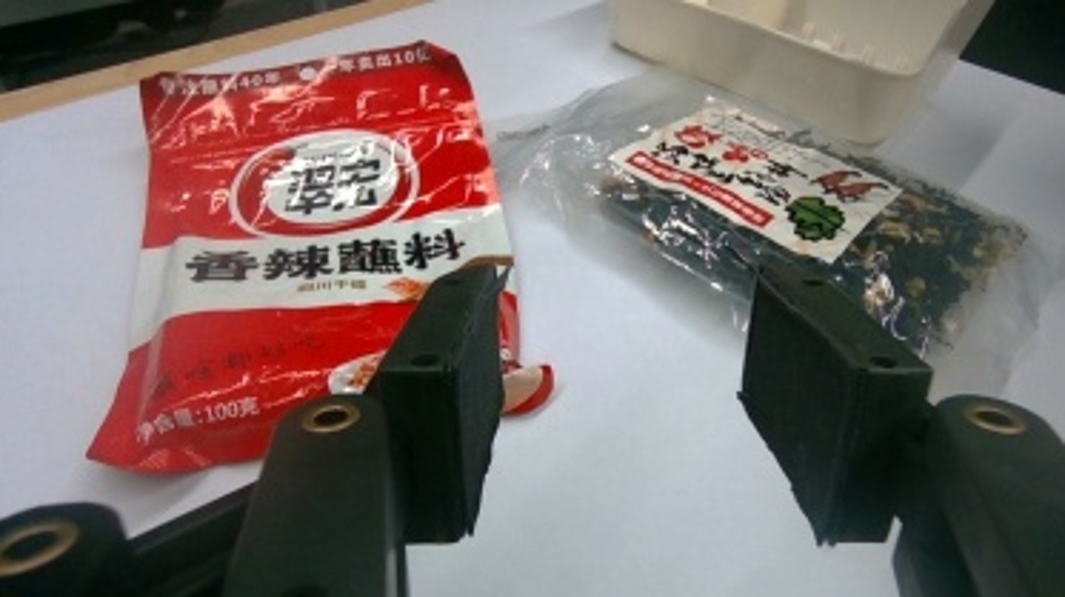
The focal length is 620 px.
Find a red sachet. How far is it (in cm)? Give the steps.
Location: (286, 227)
Edge pixels: (137, 278), (505, 232)
Span in the image = √((505 − 137)² + (278 − 232)²) = 371 px
Actual span ≈ 15.4 cm
Depth = focal length × actual span / span in the image = 620 × 15.4 / 371 = 25.7 cm
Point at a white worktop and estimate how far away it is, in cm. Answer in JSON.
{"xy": [666, 501], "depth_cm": 21.2}
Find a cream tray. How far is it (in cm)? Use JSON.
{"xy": [795, 55], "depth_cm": 36.9}
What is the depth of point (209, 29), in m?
1.850
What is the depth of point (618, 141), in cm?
32.5
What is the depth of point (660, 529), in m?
0.204
